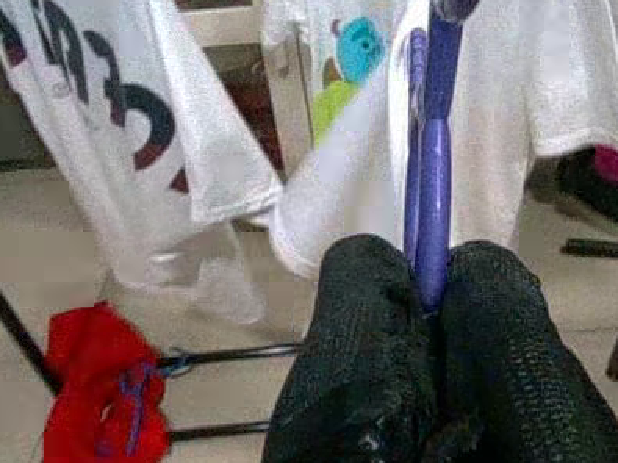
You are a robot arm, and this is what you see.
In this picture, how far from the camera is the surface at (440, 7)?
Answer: Looks like 8.0 centimetres.
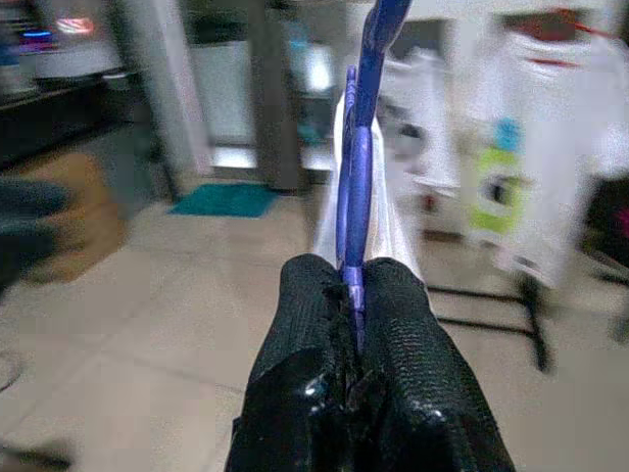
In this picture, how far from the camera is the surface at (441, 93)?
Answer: Looks like 83.2 centimetres.
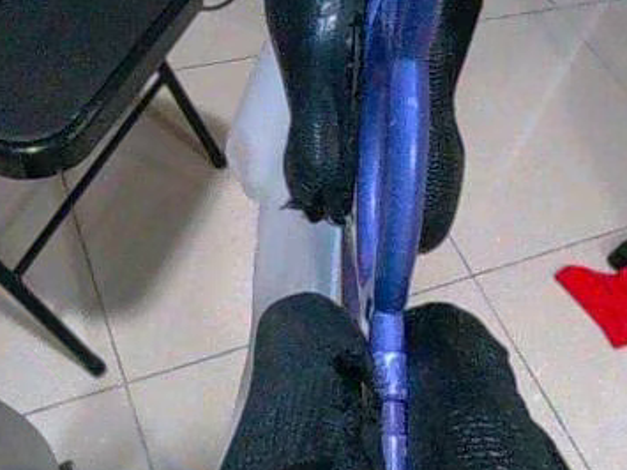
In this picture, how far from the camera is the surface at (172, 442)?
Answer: Looks like 88.7 centimetres.
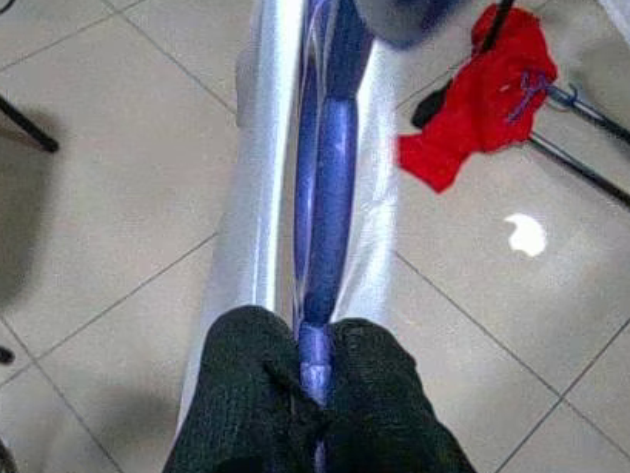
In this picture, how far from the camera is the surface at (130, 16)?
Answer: Looks like 123.1 centimetres.
